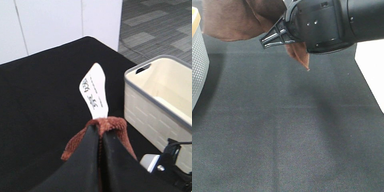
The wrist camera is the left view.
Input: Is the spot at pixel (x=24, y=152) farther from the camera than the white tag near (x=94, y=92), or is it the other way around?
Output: Looking at the spot at pixel (x=24, y=152) and the white tag near (x=94, y=92), the one further back is the spot at pixel (x=24, y=152).
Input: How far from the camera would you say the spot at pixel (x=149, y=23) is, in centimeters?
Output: The spot at pixel (x=149, y=23) has a depth from the camera of 330.3 centimeters.
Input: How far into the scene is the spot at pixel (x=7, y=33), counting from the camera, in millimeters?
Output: Measured from the camera, the spot at pixel (x=7, y=33) is 1013 millimeters away.
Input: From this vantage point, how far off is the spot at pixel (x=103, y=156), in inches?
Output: The spot at pixel (x=103, y=156) has a depth from the camera of 3.8 inches.
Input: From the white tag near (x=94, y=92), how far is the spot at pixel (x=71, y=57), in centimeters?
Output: The distance of the white tag near (x=94, y=92) from the spot at pixel (x=71, y=57) is about 102.1 centimeters.
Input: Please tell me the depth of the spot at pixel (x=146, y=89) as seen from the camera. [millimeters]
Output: Along the camera's viewing axis, the spot at pixel (x=146, y=89) is 823 millimeters out.
